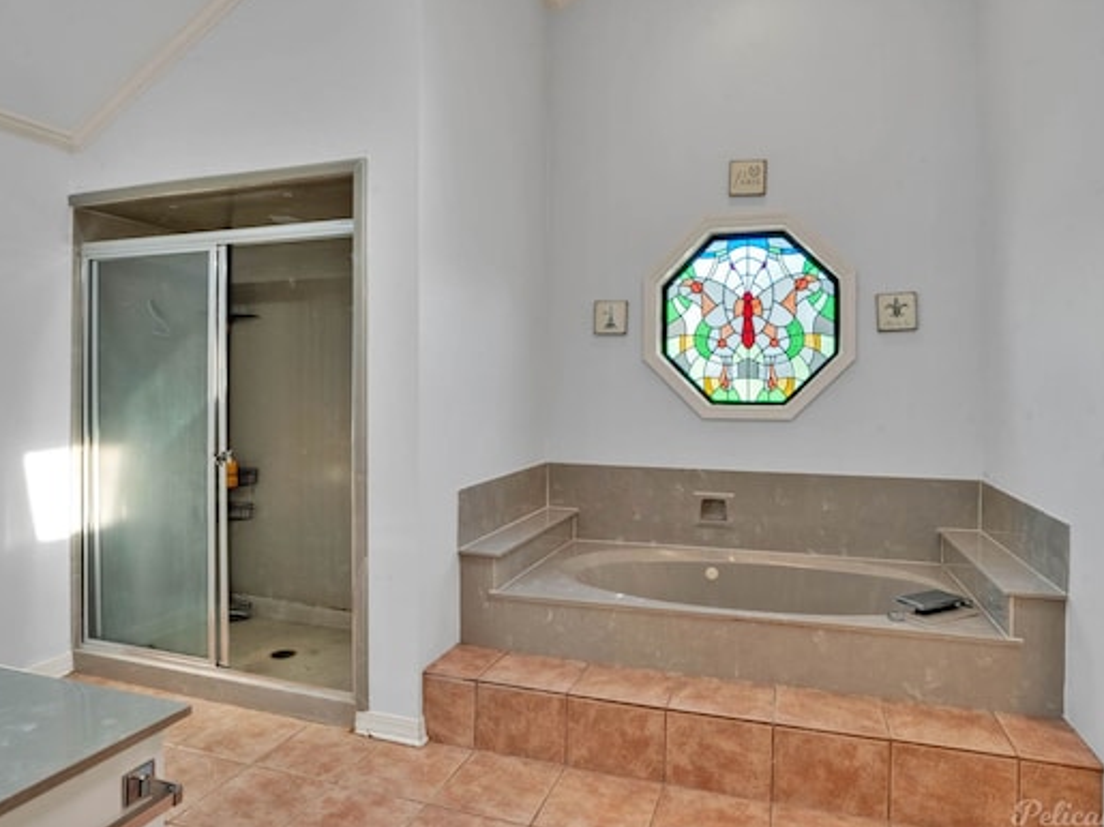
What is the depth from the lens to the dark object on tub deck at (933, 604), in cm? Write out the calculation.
Opposite edges: (898, 608), (967, 598)
Real span across the view ≈ 23.3 cm
Apparent span = √((967 - 898)² + (608 - 598)²) = 70 px
Focal length ≈ 700 px
Depth = focal length · real span / apparent span = 700 · 23.3 / 70 = 233.0 cm
